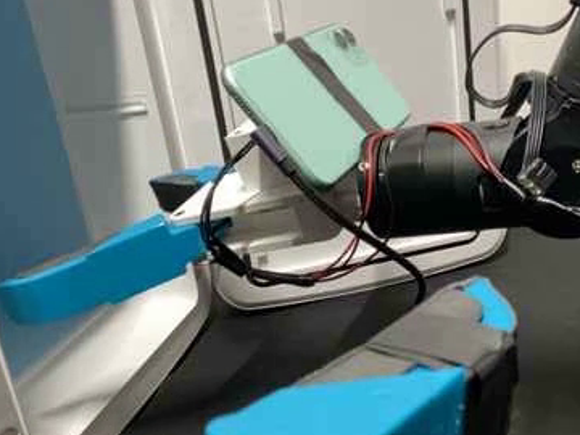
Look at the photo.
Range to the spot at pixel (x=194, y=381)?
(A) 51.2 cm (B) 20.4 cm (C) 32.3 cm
(A) 51.2 cm
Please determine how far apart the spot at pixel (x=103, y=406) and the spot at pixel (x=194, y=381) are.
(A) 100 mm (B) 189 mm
(A) 100 mm
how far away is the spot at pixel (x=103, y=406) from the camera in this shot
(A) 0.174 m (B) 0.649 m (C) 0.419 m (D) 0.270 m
(C) 0.419 m
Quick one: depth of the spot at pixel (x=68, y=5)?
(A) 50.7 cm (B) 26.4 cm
(A) 50.7 cm
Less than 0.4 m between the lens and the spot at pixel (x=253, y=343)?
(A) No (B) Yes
(A) No
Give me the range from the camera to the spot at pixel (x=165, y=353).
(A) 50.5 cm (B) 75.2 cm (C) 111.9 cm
(A) 50.5 cm
